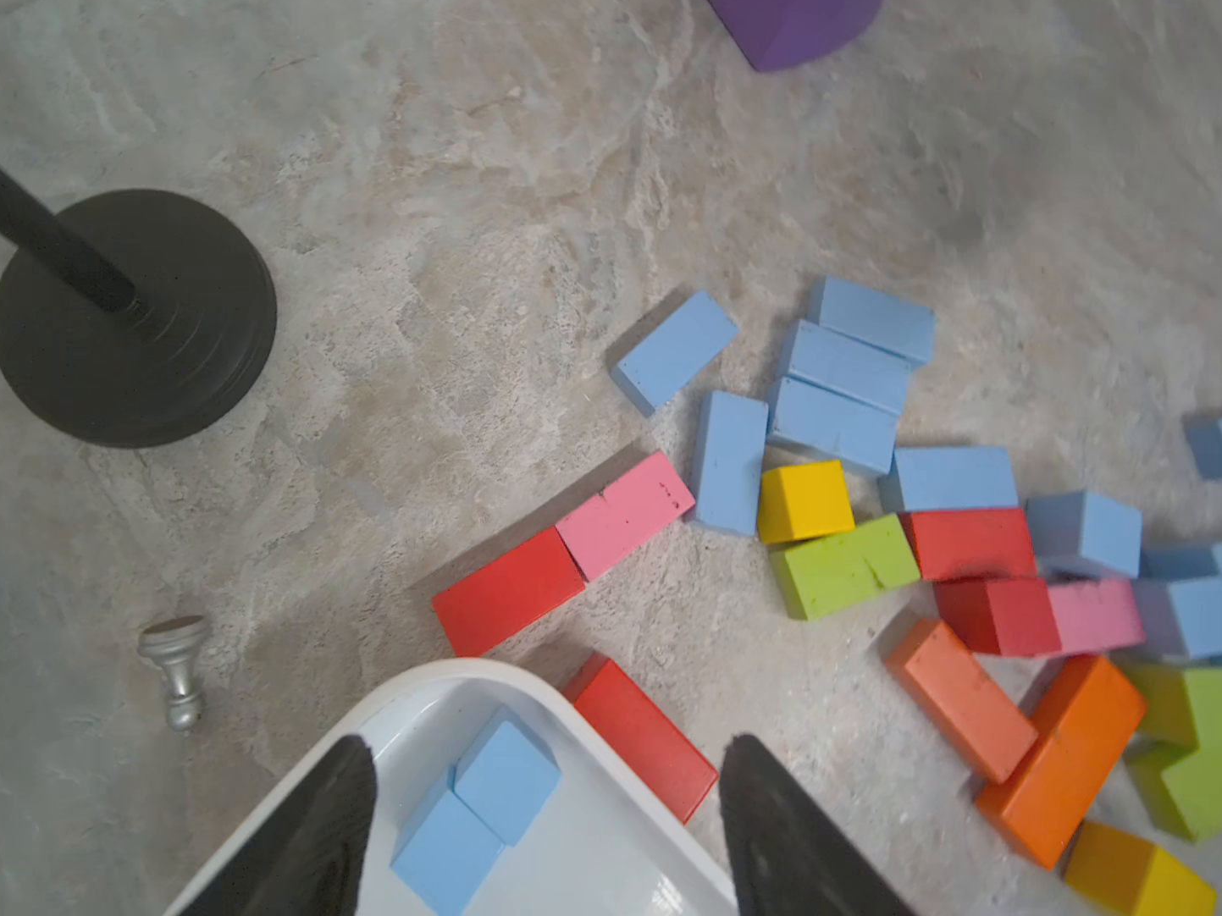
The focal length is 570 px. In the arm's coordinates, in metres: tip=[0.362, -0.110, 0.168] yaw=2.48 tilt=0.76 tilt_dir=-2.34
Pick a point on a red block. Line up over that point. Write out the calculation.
Red block: at (515, 589)
Where the gripper would land: (519, 682)
Gap right in the picture ≈ 0.000 m
Gap up in the picture ≈ 0.029 m
Picture right, in the arm's axes = (cos(yaw), sin(yaw)) = (cos(2.48), sin(2.48)) = (-0.789, 0.614)
Picture up, in the arm's axes = (-sin(yaw), cos(yaw)) = (-0.614, -0.789)
Move = gap right × picture right + gap up × picture up = 0.000 × (-0.789, 0.614) + 0.029 × (-0.614, -0.789) = (-0.018, -0.023) m
Goal = tip + move = (0.362, -0.110) + (-0.018, -0.023) = (0.344, -0.133) m
Distance to move = √((-0.018)² + (-0.023)²) = 0.029 m
Lined up to begin with (within 0.02 m)? 0.029 ≥ 0.02, so no
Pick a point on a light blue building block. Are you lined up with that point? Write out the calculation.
Light blue building block: at (695, 332)
Where the gripper would land: (519, 682)
Gap right in the picture ≈ 0.083 m
Gap up in the picture ≈ 0.141 m
Picture right, in the arm's axes = (cos(yaw), sin(yaw)) = (cos(2.48), sin(2.48)) = (-0.789, 0.614)
Picture up, in the arm's axes = (-sin(yaw), cos(yaw)) = (-0.614, -0.789)
Move = gap right × picture right + gap up × picture up = 0.083 × (-0.789, 0.614) + 0.141 × (-0.614, -0.789) = (-0.152, -0.060) m
Goal = tip + move = (0.362, -0.110) + (-0.152, -0.060) = (0.210, -0.170) m
Distance to move = √((-0.152)² + (-0.060)²) = 0.163 m
Lined up (within 0.02 m)? 0.163 ≥ 0.02, so no
